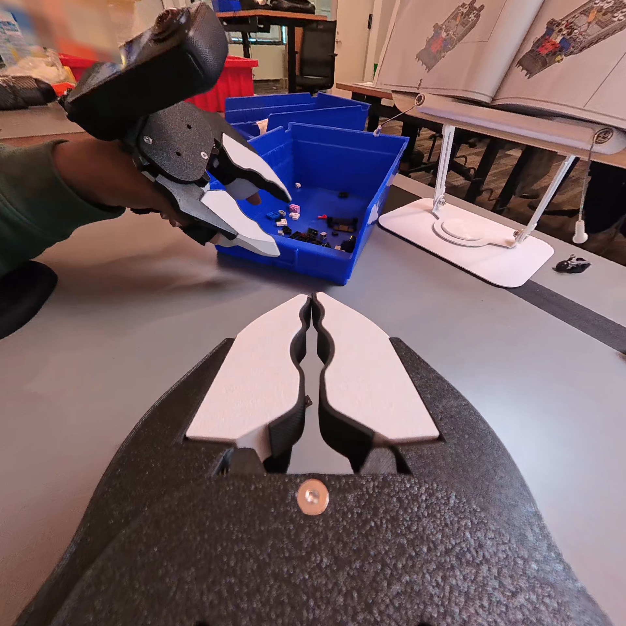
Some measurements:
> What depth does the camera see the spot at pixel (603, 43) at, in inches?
The camera is 8.2 inches from the spot at pixel (603, 43).
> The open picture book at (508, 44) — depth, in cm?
The open picture book at (508, 44) sits about 25.1 centimetres away.
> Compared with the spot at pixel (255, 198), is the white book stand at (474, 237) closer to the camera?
No.
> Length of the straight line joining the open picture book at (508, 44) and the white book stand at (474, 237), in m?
Roughly 0.209 metres.
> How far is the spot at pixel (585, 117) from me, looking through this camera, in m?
0.220 metres, roughly.
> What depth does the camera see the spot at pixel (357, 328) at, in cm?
Approximately 10.1 centimetres.
